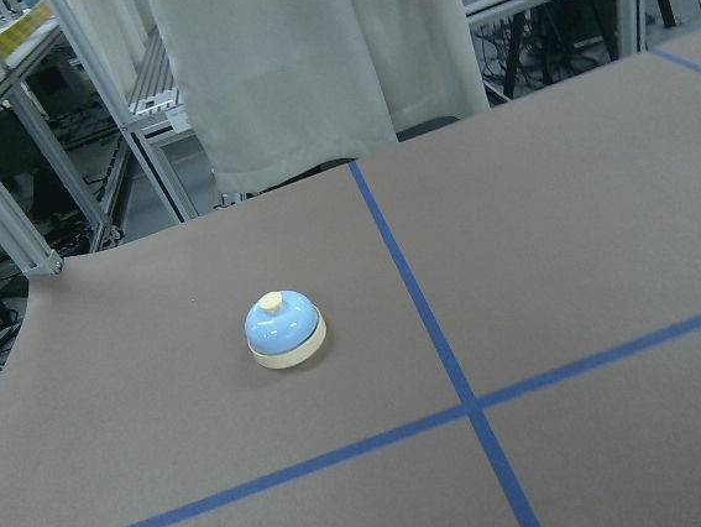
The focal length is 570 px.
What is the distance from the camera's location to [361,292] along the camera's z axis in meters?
0.512

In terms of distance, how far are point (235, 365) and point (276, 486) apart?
130 mm

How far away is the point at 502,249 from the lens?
1.639ft

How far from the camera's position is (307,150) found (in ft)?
4.316

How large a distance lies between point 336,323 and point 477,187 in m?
0.216

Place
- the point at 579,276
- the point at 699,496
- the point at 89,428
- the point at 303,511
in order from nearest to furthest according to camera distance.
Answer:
the point at 699,496
the point at 303,511
the point at 579,276
the point at 89,428

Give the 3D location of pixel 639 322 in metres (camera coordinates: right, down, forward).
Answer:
(0.201, 0.041, 0.397)

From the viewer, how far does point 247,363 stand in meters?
0.484

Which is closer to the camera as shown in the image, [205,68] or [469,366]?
[469,366]

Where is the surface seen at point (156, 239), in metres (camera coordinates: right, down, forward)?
(-0.235, -0.029, 0.698)

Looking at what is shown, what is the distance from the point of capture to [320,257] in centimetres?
57.1

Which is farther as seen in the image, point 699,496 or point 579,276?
point 579,276

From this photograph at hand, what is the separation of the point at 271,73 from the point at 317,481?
100.2 centimetres

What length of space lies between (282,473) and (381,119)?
0.961 meters

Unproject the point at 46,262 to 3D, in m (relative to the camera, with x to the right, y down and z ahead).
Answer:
(-0.355, -0.001, 0.674)

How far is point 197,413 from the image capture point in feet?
1.492

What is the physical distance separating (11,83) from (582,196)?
2271mm

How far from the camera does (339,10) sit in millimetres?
1100

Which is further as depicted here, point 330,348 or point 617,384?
point 330,348

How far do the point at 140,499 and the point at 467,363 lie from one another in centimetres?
25.0

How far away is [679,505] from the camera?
29.9 cm

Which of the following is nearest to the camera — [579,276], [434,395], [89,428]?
[434,395]

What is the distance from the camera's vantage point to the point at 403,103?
4.280ft
